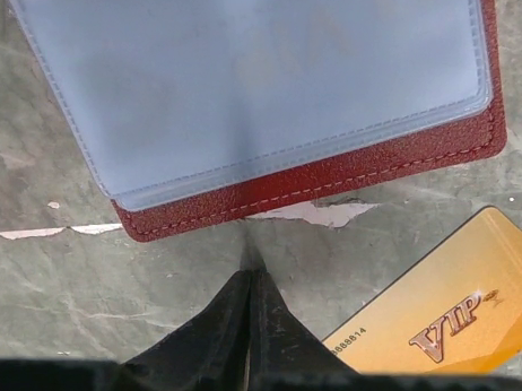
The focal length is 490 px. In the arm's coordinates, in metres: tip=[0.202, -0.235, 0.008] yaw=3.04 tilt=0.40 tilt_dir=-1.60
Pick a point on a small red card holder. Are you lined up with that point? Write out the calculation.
Small red card holder: at (338, 175)
Going straight down, the gripper lands at: (252, 276)
Offset right in the picture ≈ 0.023 m
Offset up in the picture ≈ 0.037 m
Picture right, in the arm's axes = (cos(yaw), sin(yaw)) = (cos(3.04), sin(3.04)) = (-0.995, 0.101)
Picture up, in the arm's axes = (-sin(yaw), cos(yaw)) = (-0.101, -0.995)
Move = offset right · picture right + offset up · picture up = 0.023 · (-0.995, 0.101) + 0.037 · (-0.101, -0.995) = (-0.027, -0.034) m
New position = tip + move = (0.202, -0.235) + (-0.027, -0.034) = (0.175, -0.269) m
Length of the move = √((-0.027)² + (-0.034)²) = 0.043 m
Lined up (within 0.02 m)? 0.043 ≥ 0.02, so no
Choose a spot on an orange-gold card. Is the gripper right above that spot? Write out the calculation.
Orange-gold card: at (472, 305)
Going straight down, the gripper lands at: (252, 276)
Offset right in the picture ≈ 0.070 m
Offset up in the picture ≈ -0.009 m
Picture right, in the arm's axes = (cos(yaw), sin(yaw)) = (cos(3.04), sin(3.04)) = (-0.995, 0.101)
Picture up, in the arm's axes = (-sin(yaw), cos(yaw)) = (-0.101, -0.995)
Move = offset right · picture right + offset up · picture up = 0.070 · (-0.995, 0.101) + (-0.009) · (-0.101, -0.995) = (-0.069, 0.016) m
New position = tip + move = (0.202, -0.235) + (-0.069, 0.016) = (0.133, -0.219) m
Length of the move = √((-0.069)² + 0.016²) = 0.071 m
Lined up (within 0.02 m)? 0.071 ≥ 0.02, so no
